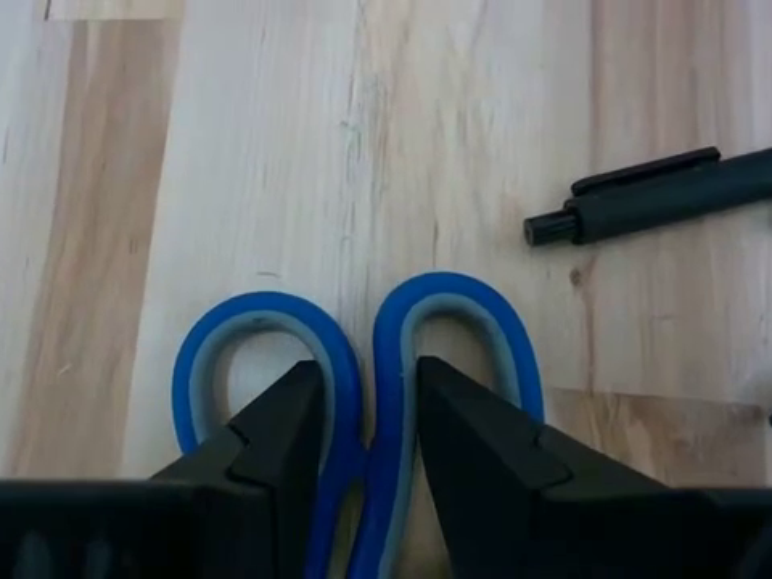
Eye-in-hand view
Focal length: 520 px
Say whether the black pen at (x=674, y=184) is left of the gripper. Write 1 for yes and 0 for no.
0
